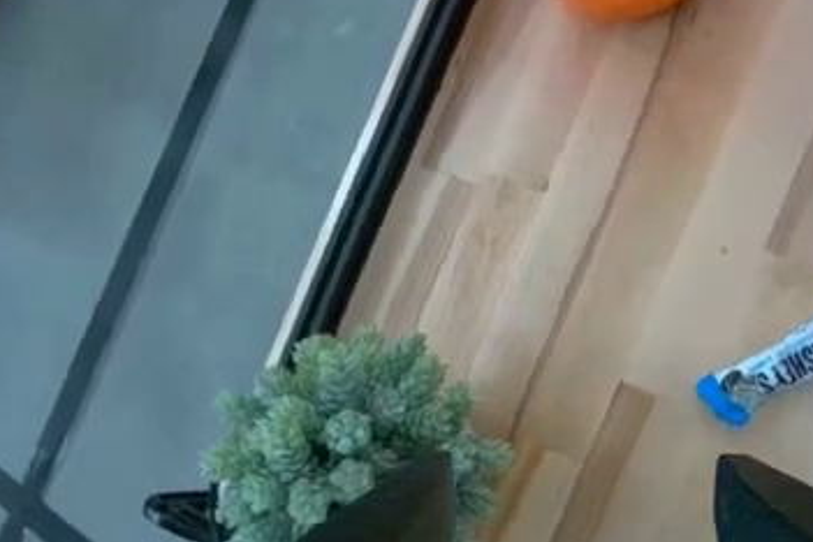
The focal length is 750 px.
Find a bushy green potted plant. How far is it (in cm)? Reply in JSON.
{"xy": [339, 415], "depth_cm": 33.4}
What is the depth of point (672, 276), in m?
0.423
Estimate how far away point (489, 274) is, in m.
0.460
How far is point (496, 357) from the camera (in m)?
0.453
